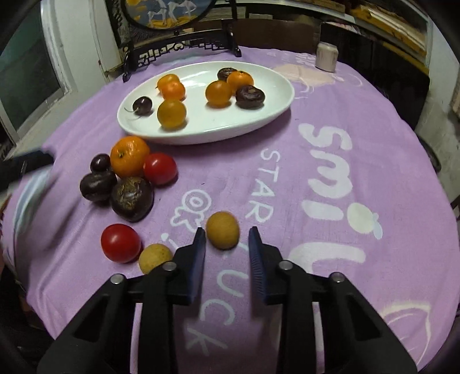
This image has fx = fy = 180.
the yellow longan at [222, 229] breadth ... 2.3cm
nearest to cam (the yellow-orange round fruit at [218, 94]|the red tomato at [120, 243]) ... the red tomato
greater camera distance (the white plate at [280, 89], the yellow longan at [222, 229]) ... the white plate
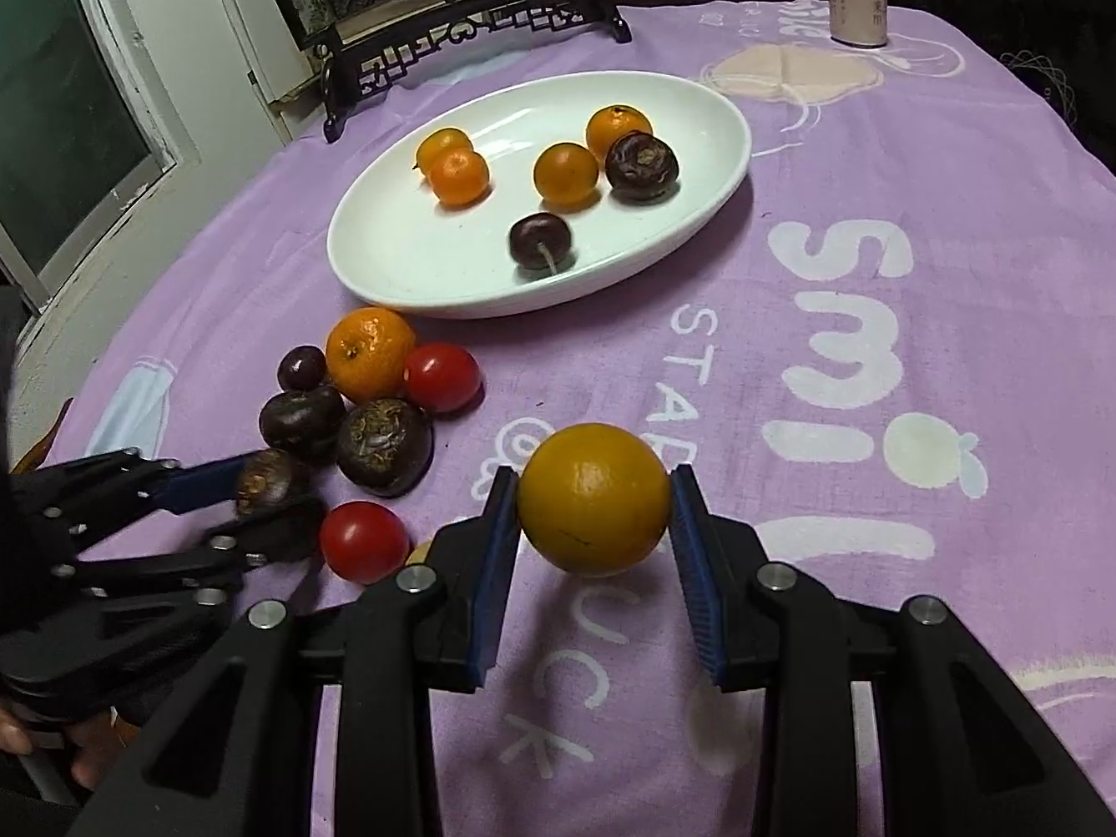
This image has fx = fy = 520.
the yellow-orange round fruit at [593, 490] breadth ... 3.4cm
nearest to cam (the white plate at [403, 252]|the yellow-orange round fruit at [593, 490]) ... the yellow-orange round fruit
